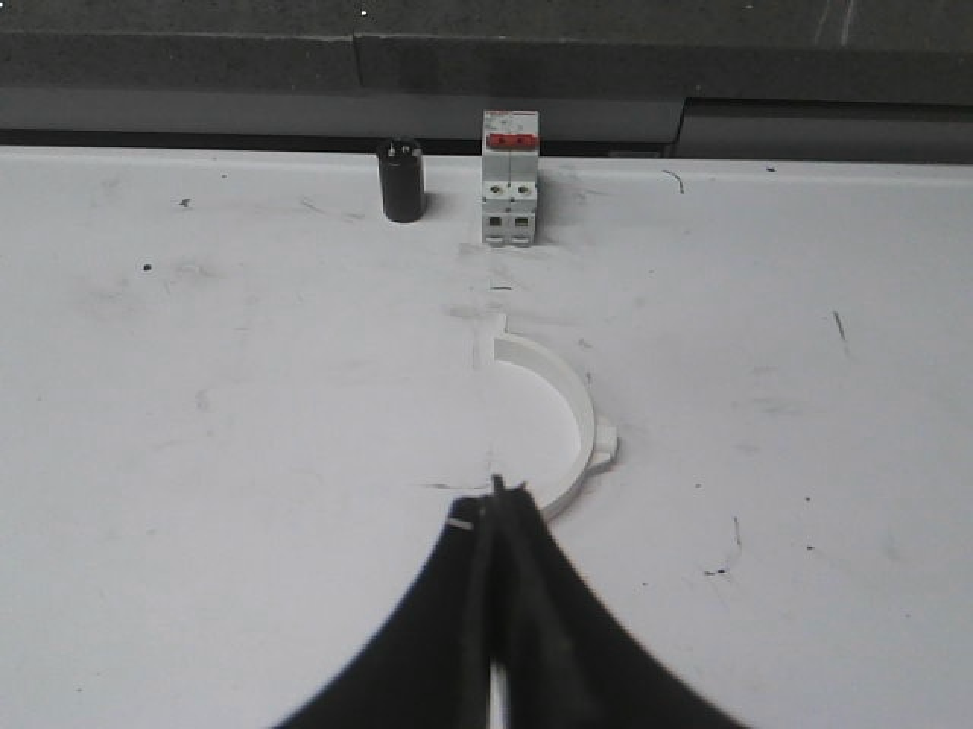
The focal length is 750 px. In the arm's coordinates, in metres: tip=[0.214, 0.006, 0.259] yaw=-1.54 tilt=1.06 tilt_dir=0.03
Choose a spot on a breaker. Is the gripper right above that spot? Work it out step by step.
Breaker: at (511, 132)
Spot straight below the gripper: below the image
Gap right in the image ≈ 0.014 m
Gap up in the image ≈ 0.355 m
Image right, in the arm's axes = (cos(yaw), sin(yaw)) = (cos(-1.54), sin(-1.54)) = (0.031, -1.000)
Image up, in the arm's axes = (-sin(yaw), cos(yaw)) = (1.000, 0.031)
Move = gap right × image right + gap up × image up = 0.014 × (0.031, -1.000) + 0.355 × (1.000, 0.031) = (0.355, -0.003) m
Target = tip + move = (0.214, 0.006) + (0.355, -0.003) = (0.569, 0.003) m
Length of the move = √(0.355² + (-0.003)²) = 0.355 m
Lined up (within 0.02 m)? 0.355 ≥ 0.02, so no
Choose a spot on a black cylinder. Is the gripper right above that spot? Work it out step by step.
Black cylinder: at (400, 155)
Spot straight below the gripper: below the image
Gap right in the image ≈ -0.058 m
Gap up in the image ≈ 0.358 m
Image right, in the arm's axes = (cos(yaw), sin(yaw)) = (cos(-1.54), sin(-1.54)) = (0.031, -1.000)
Image up, in the arm's axes = (-sin(yaw), cos(yaw)) = (1.000, 0.031)
Move = gap right × image right + gap up × image up = -0.058 × (0.031, -1.000) + 0.358 × (1.000, 0.031) = (0.356, 0.069) m
Target = tip + move = (0.214, 0.006) + (0.356, 0.069) = (0.570, 0.075) m
Length of the move = √(0.356² + 0.069²) = 0.363 m
Lined up (within 0.02 m)? 0.363 ≥ 0.02, so no
